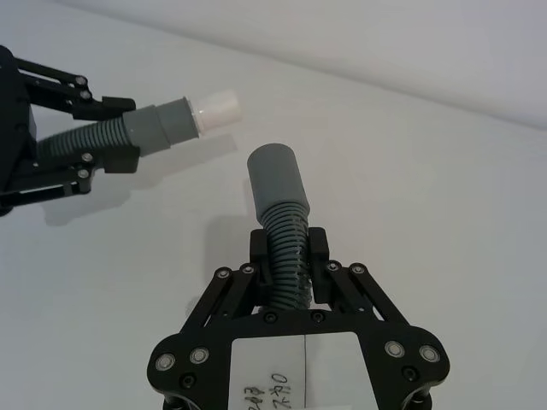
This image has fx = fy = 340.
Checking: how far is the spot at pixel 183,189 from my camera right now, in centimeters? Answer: 21.4
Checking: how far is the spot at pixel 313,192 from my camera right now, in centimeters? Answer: 20.4
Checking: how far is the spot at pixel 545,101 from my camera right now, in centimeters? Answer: 24.3
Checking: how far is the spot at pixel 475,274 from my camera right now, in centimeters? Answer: 16.9
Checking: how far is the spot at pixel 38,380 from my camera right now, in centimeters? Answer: 16.5
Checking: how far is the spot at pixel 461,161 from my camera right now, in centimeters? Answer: 20.5
